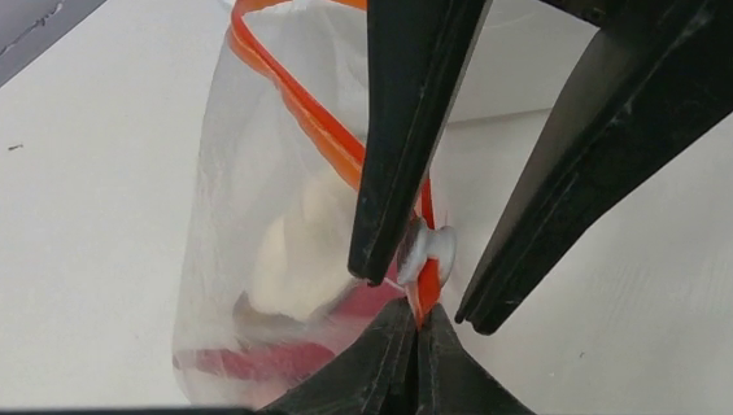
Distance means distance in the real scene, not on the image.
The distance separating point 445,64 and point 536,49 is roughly 31.0 cm.
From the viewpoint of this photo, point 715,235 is 36.1 cm away.
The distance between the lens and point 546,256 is 10.5 cm.
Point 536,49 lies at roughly 37.4 cm from the camera.
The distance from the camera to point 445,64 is 9.2 cm.
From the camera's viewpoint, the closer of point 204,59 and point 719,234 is point 719,234.
